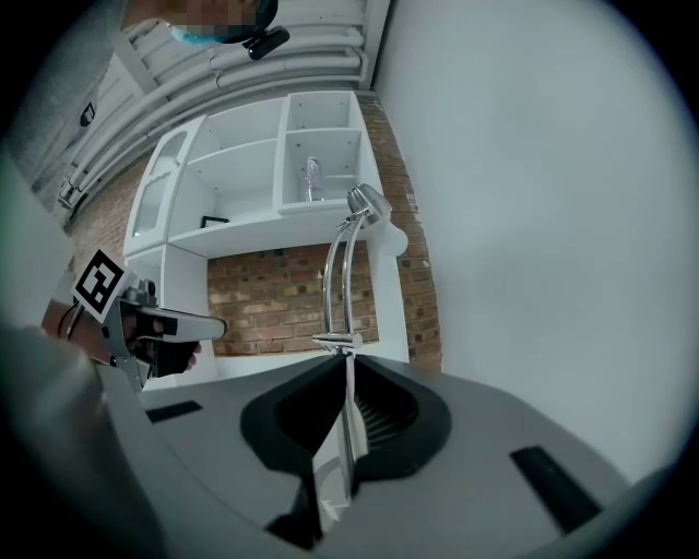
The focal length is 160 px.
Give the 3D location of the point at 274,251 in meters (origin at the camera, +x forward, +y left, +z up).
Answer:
(0.680, 0.334, 0.117)

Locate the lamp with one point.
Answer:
(341, 269)

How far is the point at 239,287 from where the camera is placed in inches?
25.39

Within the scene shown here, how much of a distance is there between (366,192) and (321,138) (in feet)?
1.500

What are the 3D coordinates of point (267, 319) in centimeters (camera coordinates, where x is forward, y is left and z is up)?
(64.4, 35.5, -17.4)

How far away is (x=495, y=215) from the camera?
14.74 inches

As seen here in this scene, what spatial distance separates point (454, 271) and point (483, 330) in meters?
0.246

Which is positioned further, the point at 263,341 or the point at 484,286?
the point at 263,341

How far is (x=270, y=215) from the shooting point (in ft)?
1.304

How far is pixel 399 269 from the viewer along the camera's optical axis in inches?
29.01

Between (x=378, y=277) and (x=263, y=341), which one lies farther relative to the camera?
(x=263, y=341)

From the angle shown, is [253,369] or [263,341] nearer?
[253,369]

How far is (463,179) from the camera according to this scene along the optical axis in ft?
1.506

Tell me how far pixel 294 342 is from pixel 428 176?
3.099 feet

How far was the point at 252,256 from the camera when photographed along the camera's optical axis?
666 mm

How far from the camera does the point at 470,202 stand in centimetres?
45.8

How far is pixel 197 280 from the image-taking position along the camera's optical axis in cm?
49.7

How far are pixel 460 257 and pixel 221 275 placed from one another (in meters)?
1.009
